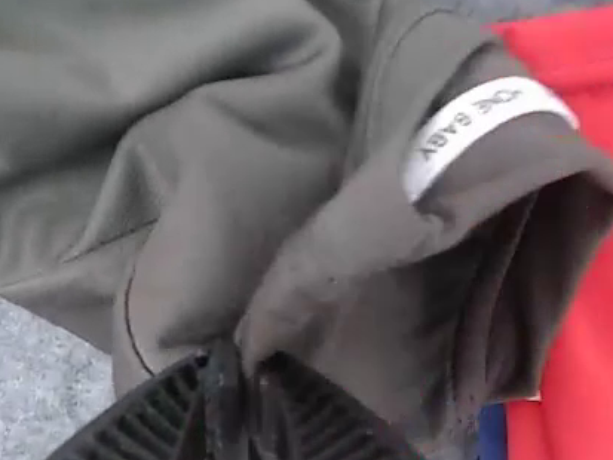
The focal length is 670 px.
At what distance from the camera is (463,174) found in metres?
0.124

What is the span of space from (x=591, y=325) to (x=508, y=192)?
0.189ft

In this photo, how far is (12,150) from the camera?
0.158m

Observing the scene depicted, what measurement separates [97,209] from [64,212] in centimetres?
1.1

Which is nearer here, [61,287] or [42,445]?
[61,287]

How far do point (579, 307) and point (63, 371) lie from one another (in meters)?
0.139

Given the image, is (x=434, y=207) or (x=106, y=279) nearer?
(x=434, y=207)

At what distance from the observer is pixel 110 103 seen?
0.514 ft

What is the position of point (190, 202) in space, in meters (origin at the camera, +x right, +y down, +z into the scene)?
(-0.026, -0.006, 0.149)

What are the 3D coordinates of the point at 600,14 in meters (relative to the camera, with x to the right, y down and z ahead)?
(0.069, -0.051, 0.162)

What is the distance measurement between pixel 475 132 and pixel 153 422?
3.00 inches

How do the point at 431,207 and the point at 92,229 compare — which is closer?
the point at 431,207

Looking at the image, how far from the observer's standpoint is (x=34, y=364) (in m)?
0.186

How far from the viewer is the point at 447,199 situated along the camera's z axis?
0.124 m

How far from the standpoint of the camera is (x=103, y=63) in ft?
0.519

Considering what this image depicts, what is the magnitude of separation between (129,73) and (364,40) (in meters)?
0.056

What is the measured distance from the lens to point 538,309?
0.498 feet

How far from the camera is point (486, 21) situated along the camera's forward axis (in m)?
0.191

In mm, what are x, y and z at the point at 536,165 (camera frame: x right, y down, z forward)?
(42, -12, 123)

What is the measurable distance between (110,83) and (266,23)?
0.128 ft

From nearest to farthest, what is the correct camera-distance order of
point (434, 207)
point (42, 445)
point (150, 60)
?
point (434, 207), point (150, 60), point (42, 445)

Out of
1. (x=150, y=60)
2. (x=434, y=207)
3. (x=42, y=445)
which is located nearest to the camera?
(x=434, y=207)

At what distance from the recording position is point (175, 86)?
0.517 ft
